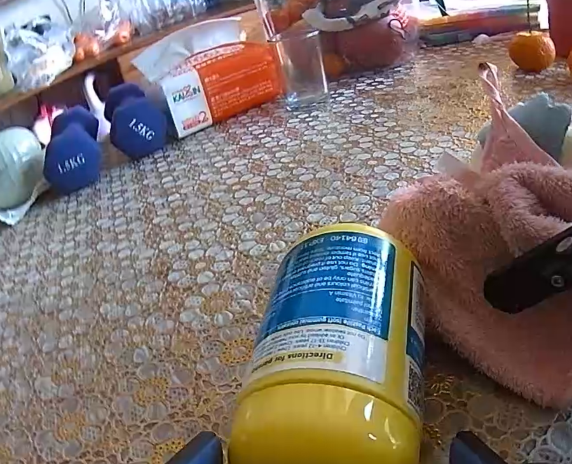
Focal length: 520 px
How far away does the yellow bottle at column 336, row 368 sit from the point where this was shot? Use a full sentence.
The camera is separated from the yellow bottle at column 336, row 368 by 14.0 cm.
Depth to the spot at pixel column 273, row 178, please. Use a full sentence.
The camera sees the spot at pixel column 273, row 178 at a depth of 41.5 cm.
